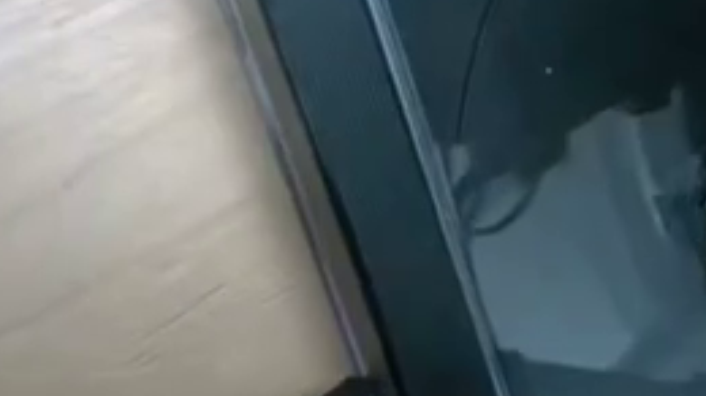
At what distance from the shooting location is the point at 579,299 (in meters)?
0.114

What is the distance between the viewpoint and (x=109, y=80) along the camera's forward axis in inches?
3.37

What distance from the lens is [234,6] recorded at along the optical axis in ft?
0.306

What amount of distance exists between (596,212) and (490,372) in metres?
0.027

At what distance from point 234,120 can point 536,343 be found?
0.047 meters

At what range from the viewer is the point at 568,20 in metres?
0.115

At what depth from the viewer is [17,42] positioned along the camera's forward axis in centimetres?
8.1

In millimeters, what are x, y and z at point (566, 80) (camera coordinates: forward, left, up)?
(115, -28, 15)

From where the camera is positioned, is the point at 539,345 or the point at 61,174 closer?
the point at 61,174

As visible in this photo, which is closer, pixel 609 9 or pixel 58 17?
pixel 58 17

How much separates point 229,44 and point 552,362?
0.184ft

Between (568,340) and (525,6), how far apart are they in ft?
0.143

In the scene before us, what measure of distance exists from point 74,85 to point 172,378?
0.029 metres

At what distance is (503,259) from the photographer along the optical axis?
0.108 metres

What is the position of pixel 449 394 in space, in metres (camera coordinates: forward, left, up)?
(0.103, -0.012, -0.023)

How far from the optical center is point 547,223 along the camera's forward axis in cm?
11.2

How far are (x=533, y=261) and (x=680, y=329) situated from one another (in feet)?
0.100

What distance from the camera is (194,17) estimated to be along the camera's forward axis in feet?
0.298

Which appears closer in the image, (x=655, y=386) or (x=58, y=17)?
(x=58, y=17)

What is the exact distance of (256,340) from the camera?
0.093m

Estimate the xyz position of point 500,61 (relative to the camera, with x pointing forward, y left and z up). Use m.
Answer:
(0.110, -0.019, 0.017)
